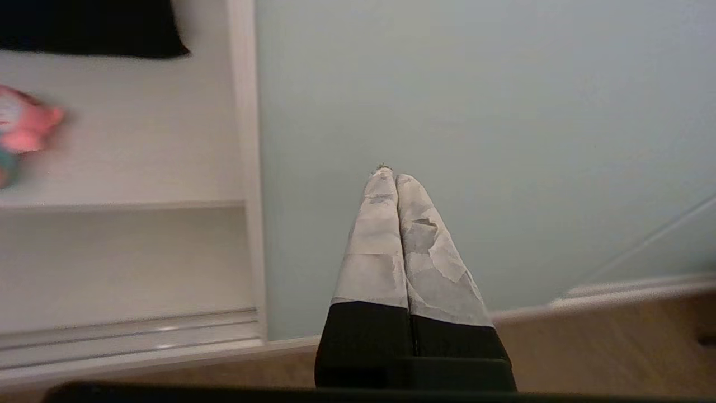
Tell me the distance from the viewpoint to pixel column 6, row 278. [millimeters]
About 898 millimeters from the camera.
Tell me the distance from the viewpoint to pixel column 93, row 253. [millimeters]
About 975 millimeters from the camera.
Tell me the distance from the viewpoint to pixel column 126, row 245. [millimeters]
About 1007 millimeters from the camera.
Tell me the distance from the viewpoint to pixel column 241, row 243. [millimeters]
About 1070 millimeters from the camera.
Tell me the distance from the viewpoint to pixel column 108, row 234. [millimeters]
About 1013 millimeters from the camera.
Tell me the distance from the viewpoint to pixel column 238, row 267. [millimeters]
About 1025 millimeters from the camera.
